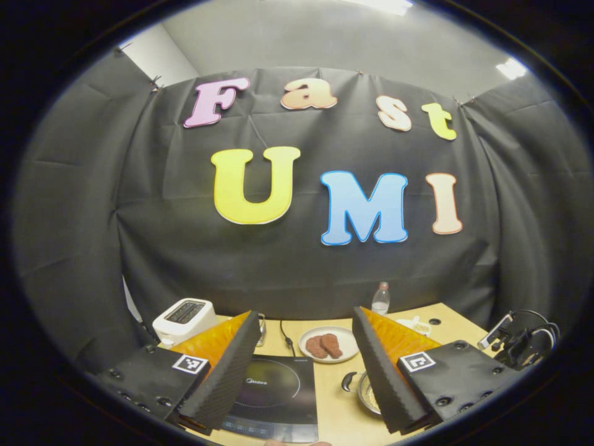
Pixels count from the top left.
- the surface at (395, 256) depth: 69 cm.
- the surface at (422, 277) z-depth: 69 cm.
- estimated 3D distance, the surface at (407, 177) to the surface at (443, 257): 43 cm.
